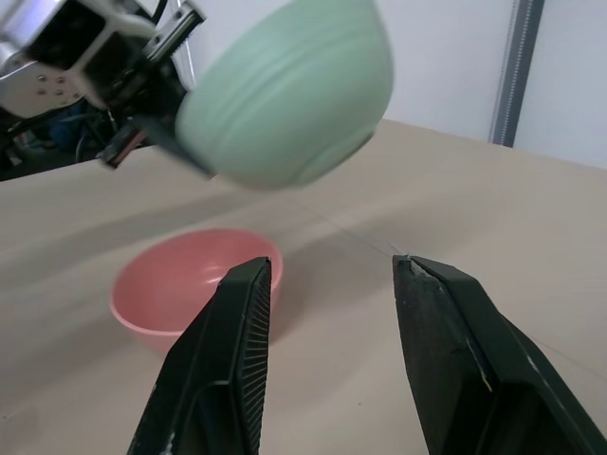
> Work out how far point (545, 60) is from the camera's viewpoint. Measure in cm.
71.9
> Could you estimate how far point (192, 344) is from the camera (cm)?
6.4
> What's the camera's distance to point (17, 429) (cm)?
24.5
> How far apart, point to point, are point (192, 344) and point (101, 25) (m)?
0.212
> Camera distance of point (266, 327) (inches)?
3.3
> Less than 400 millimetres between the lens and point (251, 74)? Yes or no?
yes
